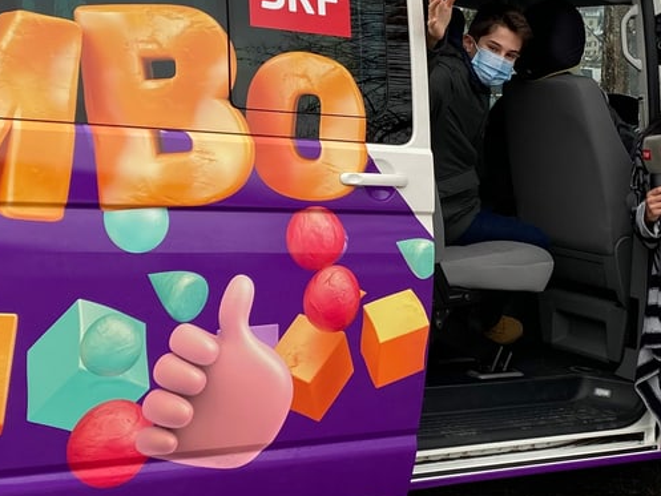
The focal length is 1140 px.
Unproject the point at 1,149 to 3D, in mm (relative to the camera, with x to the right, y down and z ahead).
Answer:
(-739, -223, 2592)

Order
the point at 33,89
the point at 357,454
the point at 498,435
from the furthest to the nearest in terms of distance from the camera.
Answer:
the point at 498,435
the point at 357,454
the point at 33,89

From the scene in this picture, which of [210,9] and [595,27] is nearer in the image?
[210,9]

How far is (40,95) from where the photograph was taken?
2651 millimetres

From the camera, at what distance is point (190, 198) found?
282cm

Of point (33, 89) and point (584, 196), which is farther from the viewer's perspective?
point (584, 196)

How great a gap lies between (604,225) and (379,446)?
1.43 meters

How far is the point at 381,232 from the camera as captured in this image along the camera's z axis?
10.2ft

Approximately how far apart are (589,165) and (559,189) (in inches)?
8.5

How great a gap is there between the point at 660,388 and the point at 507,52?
1292 millimetres

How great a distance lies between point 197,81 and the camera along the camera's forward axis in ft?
9.35

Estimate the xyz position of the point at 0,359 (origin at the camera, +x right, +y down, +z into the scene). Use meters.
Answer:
(-0.74, 0.25, 2.61)

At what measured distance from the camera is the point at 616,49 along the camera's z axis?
4284mm

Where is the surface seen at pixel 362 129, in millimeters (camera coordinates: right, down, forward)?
(88, -326, 3114)

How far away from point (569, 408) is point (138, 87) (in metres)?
2.09

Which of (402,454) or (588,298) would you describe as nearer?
(402,454)

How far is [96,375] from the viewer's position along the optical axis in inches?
108

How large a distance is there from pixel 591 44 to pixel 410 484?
205cm

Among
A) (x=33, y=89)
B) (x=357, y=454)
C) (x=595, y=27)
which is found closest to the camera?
(x=33, y=89)

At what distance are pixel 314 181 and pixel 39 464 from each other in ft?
3.19

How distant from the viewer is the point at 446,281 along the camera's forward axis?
3806 mm

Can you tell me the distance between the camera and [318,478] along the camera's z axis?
3.06m

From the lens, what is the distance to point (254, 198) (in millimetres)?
2905
